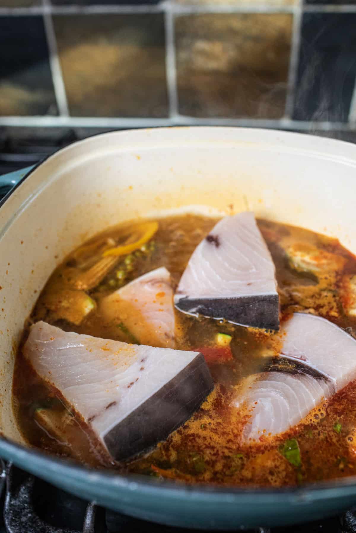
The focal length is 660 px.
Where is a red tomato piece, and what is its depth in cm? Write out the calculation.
Pixel: (215, 353)
Edge pixels: (192, 351), (231, 355)
Apparent span = √((231 − 192)² + (355 − 351)²) = 39 px
Actual span ≈ 2.7 cm
Depth = focal length × actual span / apparent span = 660 × 2.7 / 39 = 45.7 cm
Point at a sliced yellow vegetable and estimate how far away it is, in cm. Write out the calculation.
Pixel: (138, 243)
Edge pixels: (103, 257), (158, 225)
Apparent span = √((158 − 103)² + (257 − 225)²) = 64 px
Actual span ≈ 5.3 cm
Depth = focal length × actual span / apparent span = 660 × 5.3 / 64 = 54.7 cm
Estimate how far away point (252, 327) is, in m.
0.463
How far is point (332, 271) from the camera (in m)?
0.505
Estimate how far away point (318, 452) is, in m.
0.394
